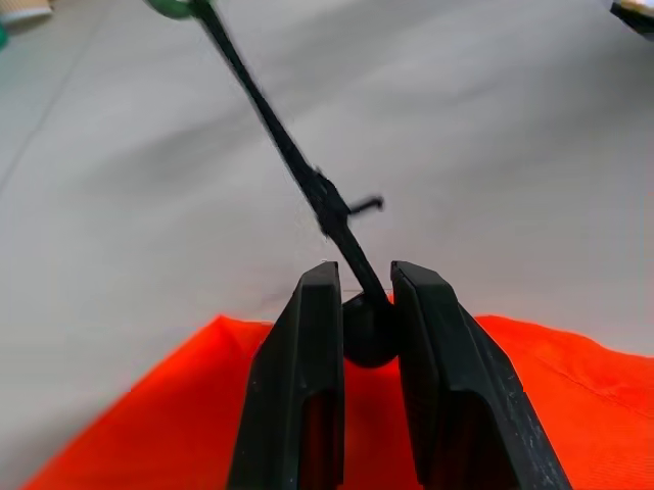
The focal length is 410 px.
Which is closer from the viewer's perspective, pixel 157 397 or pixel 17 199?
pixel 157 397

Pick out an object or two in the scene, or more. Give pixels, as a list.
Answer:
- black drawstring cord (297, 163)

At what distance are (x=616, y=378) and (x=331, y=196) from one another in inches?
3.48

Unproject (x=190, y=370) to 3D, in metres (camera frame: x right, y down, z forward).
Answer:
(-0.044, 0.041, 0.130)

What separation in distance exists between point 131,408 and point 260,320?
4.8 cm

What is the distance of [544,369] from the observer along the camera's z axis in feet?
0.357

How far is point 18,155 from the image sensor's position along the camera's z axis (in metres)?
0.247

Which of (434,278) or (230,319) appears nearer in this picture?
(434,278)

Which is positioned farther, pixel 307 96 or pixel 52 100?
pixel 52 100

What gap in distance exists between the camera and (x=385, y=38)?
0.240 meters

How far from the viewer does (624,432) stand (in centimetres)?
9.6

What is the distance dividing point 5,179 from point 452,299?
0.269 meters

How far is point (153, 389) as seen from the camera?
0.420 feet

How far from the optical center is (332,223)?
0.093m

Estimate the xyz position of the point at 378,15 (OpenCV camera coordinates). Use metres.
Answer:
(0.033, -0.149, 0.260)

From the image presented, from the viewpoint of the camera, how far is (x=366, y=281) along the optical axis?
0.092 meters

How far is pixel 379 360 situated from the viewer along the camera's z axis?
0.287ft

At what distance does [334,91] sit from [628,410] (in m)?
0.183
